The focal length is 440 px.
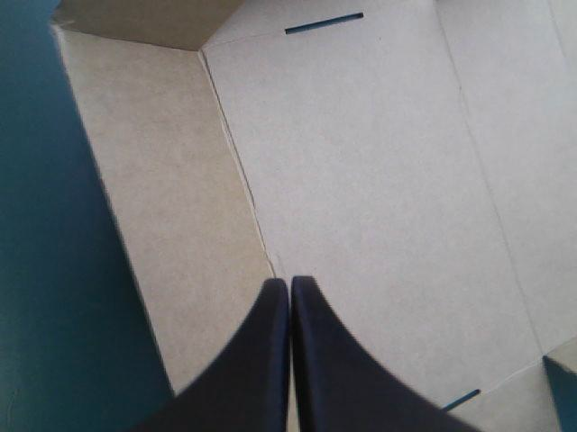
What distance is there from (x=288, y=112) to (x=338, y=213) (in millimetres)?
76

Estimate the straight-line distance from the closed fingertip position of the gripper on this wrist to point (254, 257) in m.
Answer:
0.153

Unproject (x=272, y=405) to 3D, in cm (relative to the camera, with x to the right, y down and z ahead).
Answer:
(-0.2, 3.0, 6.4)

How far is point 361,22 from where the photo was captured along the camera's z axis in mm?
323

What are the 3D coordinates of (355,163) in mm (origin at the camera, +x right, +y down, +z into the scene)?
(49, -21, 311)

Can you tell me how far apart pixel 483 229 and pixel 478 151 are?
59mm

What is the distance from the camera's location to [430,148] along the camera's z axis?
0.332 m

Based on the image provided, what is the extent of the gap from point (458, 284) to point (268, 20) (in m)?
0.232

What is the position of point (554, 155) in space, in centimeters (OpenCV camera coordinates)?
(21.9, -3.2, 36.8)

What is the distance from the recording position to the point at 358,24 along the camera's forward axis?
322 millimetres

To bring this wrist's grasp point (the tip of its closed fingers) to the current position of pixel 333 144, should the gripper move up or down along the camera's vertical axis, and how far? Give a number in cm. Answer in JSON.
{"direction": "up", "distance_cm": 6.6}

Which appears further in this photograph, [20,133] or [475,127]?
[475,127]

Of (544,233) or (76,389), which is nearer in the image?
(76,389)

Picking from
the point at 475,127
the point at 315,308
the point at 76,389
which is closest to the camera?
the point at 315,308

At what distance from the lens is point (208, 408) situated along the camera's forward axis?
0.209 feet

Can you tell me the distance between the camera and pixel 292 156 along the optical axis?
0.973 ft

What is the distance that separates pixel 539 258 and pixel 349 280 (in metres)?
0.167

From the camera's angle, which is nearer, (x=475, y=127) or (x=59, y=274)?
(x=59, y=274)

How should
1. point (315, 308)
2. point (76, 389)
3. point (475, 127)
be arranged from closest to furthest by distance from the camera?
1. point (315, 308)
2. point (76, 389)
3. point (475, 127)

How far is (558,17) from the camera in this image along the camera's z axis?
0.383 meters

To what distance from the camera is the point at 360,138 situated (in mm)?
314

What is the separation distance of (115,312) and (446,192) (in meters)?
0.240

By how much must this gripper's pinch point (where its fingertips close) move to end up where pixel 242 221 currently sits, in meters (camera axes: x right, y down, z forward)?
(-0.027, -0.014, 0.152)

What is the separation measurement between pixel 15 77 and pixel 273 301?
8.95 inches

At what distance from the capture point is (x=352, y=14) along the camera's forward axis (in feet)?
1.058

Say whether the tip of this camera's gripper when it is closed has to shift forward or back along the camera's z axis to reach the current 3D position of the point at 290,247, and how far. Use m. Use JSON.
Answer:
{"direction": "forward", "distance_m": 0.171}

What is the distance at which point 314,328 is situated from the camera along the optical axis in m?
0.089
